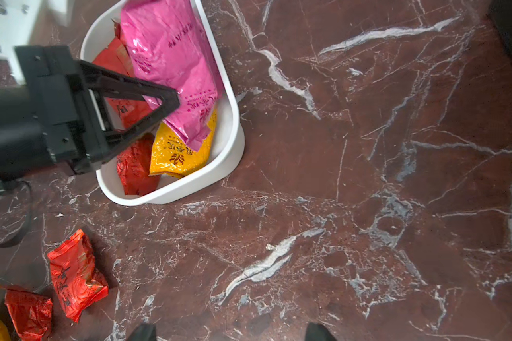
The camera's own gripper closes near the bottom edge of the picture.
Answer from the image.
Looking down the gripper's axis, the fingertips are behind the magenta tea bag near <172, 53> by 217mm.
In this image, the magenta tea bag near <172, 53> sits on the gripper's left.
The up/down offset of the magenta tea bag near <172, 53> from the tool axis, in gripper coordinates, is 78mm up.
